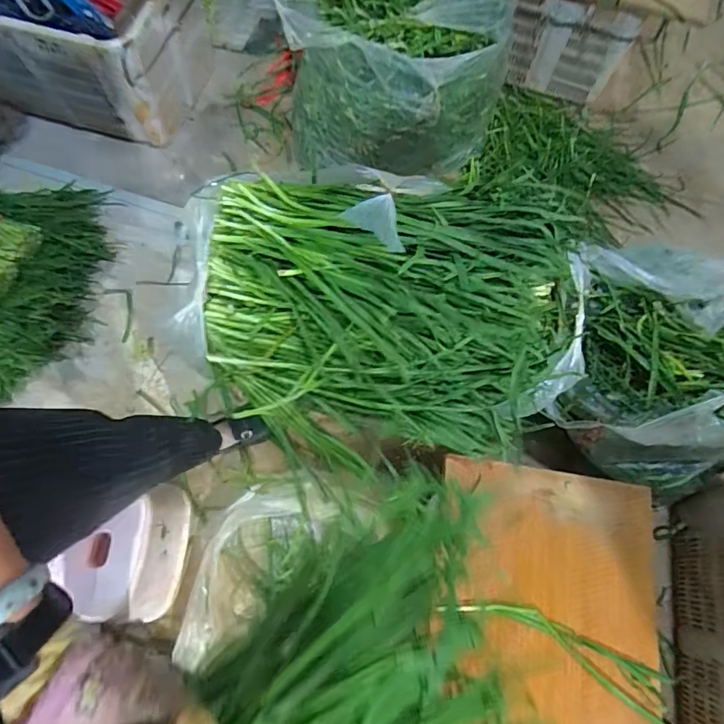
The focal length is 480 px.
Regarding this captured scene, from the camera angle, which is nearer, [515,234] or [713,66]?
[515,234]

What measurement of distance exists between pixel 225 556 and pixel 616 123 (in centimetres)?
157.1

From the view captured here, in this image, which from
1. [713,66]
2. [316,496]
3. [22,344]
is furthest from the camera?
[713,66]

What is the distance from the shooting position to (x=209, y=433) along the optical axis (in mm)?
950

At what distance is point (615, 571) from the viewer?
789mm

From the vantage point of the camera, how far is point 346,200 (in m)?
0.681

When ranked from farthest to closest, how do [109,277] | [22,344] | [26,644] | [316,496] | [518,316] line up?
[109,277] > [22,344] > [316,496] > [518,316] > [26,644]

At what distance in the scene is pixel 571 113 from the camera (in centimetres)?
142.2

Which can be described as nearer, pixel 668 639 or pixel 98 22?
pixel 668 639

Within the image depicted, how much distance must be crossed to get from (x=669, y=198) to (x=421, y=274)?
1114 millimetres

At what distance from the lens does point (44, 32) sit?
111.6cm

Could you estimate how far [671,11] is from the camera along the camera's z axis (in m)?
1.126

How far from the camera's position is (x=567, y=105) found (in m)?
1.429

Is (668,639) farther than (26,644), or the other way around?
(668,639)

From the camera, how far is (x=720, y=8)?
1504 mm

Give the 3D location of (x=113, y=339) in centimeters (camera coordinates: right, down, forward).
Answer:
(-61.5, -5.4, 119.8)

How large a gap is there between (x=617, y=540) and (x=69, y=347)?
1.237 meters

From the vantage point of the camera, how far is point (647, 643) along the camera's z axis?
74.9cm

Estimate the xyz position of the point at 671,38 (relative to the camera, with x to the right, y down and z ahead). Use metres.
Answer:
(0.968, -1.011, 1.515)

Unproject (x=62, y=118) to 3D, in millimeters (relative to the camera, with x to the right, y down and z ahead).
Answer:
(-855, -696, 1384)

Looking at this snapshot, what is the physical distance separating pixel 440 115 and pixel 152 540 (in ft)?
3.500

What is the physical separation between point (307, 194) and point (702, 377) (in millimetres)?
752

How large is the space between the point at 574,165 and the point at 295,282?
100.8 centimetres
